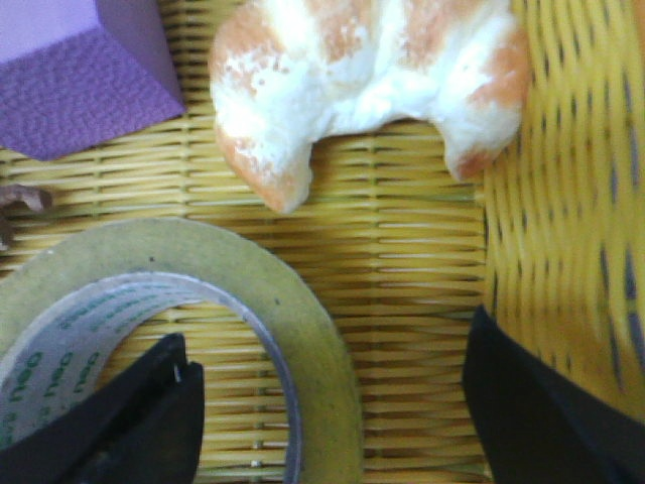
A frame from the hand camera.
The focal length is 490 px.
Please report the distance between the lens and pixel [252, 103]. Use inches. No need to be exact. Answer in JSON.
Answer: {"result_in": 6}
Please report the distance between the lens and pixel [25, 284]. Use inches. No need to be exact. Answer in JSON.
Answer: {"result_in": 5}
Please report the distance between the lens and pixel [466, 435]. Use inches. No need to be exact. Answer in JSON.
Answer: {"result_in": 6}
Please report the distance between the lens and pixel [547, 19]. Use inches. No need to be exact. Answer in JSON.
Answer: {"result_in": 6}
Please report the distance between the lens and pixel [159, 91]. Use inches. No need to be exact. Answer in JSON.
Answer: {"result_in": 7}
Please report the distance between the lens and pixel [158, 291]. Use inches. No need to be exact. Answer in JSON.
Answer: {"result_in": 6}
